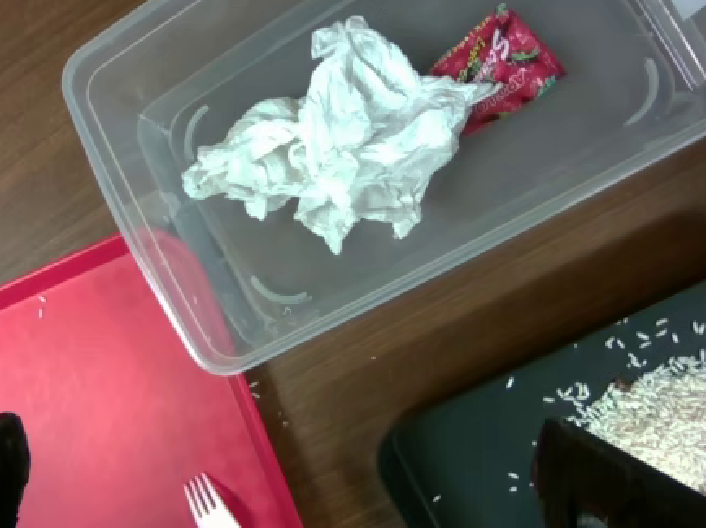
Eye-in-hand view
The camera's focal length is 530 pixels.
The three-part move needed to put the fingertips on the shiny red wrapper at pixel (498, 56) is 5.0 inches to the right, 1.8 inches up and 10.0 inches forward.
